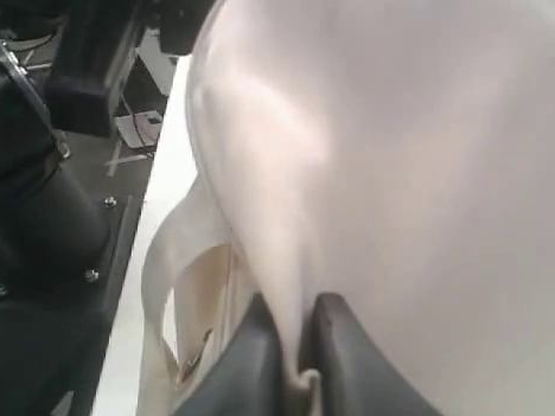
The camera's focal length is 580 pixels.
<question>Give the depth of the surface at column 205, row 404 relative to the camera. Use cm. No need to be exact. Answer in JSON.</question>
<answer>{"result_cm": 8}</answer>
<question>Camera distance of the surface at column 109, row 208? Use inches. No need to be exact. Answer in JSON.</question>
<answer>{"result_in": 21}</answer>
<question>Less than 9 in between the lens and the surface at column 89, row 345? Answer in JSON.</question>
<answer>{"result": false}</answer>
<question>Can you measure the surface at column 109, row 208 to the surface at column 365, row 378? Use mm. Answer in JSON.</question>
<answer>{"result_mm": 485}</answer>
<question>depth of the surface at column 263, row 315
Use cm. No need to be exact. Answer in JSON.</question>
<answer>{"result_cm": 11}</answer>
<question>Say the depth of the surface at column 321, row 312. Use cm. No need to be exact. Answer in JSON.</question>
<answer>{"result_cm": 11}</answer>
